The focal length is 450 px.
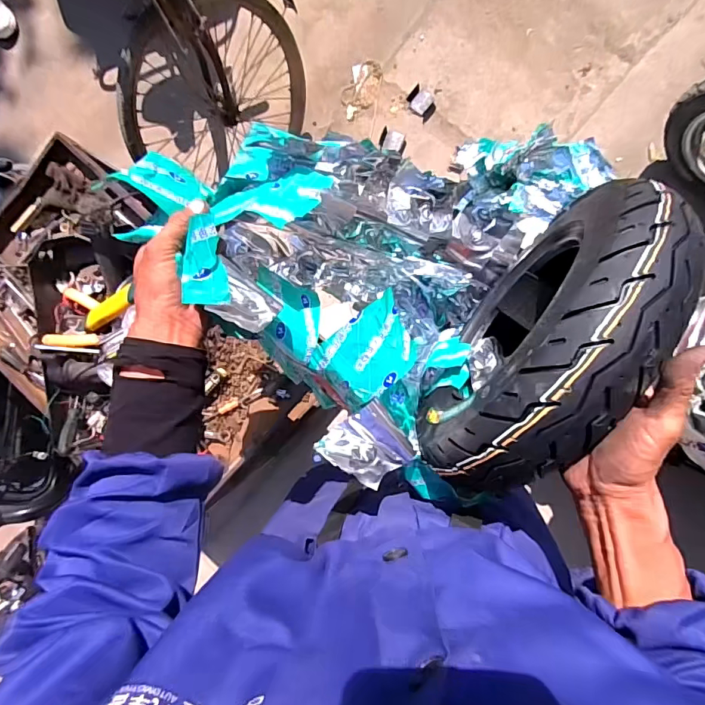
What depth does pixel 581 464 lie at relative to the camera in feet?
1.18

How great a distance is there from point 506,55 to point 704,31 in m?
0.51

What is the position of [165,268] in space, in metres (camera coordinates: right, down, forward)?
(-0.166, -0.074, 0.405)

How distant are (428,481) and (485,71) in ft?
4.41

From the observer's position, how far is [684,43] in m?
1.24

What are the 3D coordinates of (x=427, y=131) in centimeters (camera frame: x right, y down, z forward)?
(23.0, -68.0, 140.2)

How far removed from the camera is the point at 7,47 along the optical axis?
5.045 ft

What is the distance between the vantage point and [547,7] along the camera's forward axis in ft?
4.36

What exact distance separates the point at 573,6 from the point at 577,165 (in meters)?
0.46

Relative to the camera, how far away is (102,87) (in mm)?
1526

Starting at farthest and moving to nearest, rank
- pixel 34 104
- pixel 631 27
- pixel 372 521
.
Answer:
pixel 34 104
pixel 631 27
pixel 372 521

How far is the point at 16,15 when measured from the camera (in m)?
1.53

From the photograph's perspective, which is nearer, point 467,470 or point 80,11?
point 467,470

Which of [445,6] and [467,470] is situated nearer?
[467,470]

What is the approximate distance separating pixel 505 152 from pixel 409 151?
1.012 feet

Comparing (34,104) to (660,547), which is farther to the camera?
(34,104)

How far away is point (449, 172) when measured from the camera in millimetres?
1389

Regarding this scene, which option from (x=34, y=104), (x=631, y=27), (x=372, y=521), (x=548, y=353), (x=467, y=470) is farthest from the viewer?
(x=34, y=104)

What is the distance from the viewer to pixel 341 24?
55.82 inches

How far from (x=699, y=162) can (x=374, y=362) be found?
1.23 metres

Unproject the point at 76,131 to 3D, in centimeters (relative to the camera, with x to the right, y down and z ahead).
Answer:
(-89.6, -71.9, 150.2)

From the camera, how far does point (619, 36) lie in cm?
128.6

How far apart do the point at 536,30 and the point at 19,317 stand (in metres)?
1.53
